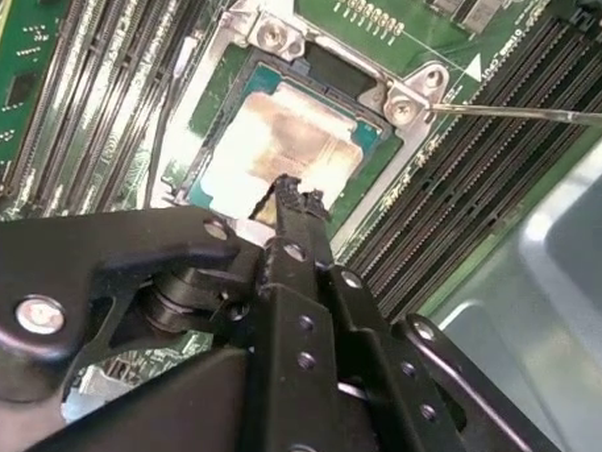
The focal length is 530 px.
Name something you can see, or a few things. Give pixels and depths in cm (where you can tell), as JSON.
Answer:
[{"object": "cpu", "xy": [289, 132], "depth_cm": 16.5}, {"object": "thin lever rod", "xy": [546, 112]}]

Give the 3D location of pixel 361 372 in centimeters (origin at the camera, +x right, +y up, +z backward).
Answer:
(1.1, -2.7, -9.7)

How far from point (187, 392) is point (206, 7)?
0.386ft

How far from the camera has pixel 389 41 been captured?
0.161 m

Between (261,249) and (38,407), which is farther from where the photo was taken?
(261,249)

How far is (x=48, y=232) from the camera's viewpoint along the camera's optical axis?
0.267ft

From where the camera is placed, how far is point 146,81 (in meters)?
0.159

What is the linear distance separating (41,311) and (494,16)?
15.0 cm

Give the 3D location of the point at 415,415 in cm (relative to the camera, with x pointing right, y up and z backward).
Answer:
(1.8, -3.0, -8.3)

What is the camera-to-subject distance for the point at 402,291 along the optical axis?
0.210m

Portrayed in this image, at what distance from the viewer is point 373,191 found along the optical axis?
0.613ft

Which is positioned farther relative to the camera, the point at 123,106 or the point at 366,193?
the point at 366,193

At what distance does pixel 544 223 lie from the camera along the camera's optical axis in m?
0.196

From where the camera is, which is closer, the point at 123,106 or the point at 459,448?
the point at 459,448

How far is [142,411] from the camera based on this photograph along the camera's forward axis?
64 millimetres

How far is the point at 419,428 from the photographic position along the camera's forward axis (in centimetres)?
8.0

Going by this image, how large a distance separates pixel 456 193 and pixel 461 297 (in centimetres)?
4.8

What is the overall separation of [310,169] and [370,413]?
9.8 cm
